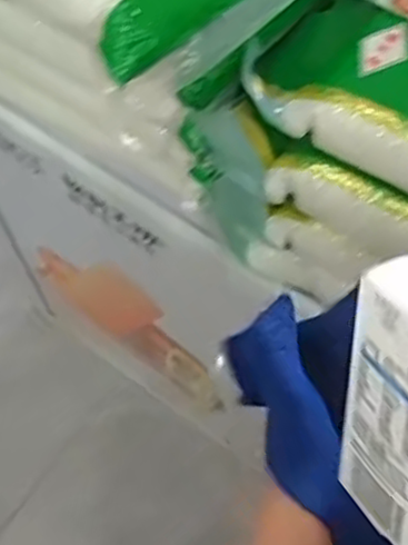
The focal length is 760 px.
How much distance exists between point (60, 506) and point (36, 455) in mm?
208

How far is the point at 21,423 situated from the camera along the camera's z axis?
67.40 inches

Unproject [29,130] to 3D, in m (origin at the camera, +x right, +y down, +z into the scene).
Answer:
(-0.181, -0.147, 0.792)

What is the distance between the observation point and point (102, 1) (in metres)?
0.454

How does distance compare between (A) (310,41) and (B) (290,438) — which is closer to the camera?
(B) (290,438)

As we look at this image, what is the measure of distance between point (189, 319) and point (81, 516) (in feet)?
2.539

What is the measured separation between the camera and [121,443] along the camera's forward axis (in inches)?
62.49

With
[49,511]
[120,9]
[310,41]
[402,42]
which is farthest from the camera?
[49,511]

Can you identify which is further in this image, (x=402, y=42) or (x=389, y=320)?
(x=402, y=42)

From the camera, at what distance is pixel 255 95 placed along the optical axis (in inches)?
20.64

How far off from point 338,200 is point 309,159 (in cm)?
3.8

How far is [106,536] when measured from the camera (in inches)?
60.39

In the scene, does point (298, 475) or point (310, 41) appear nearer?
point (298, 475)

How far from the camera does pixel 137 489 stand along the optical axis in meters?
1.569

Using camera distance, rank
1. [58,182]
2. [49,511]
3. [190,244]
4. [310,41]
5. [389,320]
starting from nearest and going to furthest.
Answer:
[389,320], [310,41], [190,244], [58,182], [49,511]

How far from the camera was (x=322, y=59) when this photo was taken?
1.866 feet

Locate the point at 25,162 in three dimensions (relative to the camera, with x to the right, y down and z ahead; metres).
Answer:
(-0.206, -0.127, 0.881)

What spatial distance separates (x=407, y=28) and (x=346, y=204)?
0.416ft

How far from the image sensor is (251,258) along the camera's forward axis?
0.671 meters

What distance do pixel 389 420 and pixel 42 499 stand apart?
1.376 meters

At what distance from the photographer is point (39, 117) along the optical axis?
0.757 m

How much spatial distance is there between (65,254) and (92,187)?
0.326 meters

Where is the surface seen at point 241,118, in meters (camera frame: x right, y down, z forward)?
(0.028, -0.116, 0.566)
